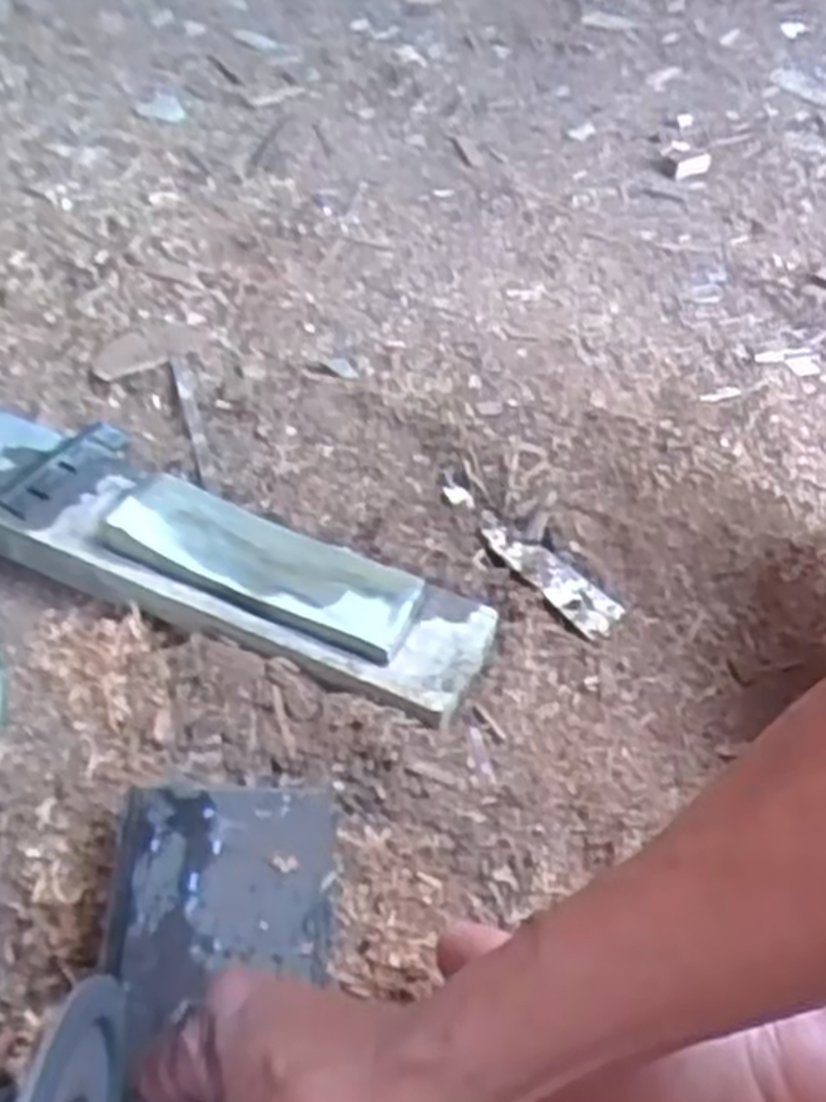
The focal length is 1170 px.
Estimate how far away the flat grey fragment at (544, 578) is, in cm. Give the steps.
Edge pixels: (480, 523), (611, 628)
Physical span ≈ 10.1 cm
Span in pixels = √((611 - 480)² + (628 - 523)²) = 168 px
Depth = focal length · physical span / span in pixels = 1170 · 10.1 / 168 = 70.3 cm
